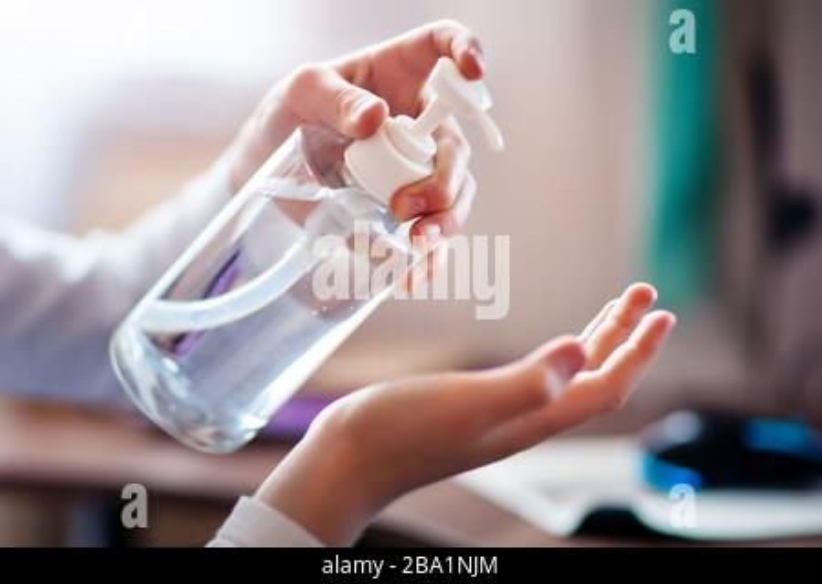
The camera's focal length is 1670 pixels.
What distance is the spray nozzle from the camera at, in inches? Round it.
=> 25 inches.
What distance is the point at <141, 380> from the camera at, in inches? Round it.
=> 28 inches.
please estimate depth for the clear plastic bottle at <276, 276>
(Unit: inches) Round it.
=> 28 inches.
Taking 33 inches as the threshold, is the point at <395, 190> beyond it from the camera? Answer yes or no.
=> No.
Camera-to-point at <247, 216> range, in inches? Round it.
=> 29 inches.
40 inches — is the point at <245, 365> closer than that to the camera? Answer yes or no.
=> Yes.
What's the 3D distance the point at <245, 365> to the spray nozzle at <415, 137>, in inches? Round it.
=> 5 inches.
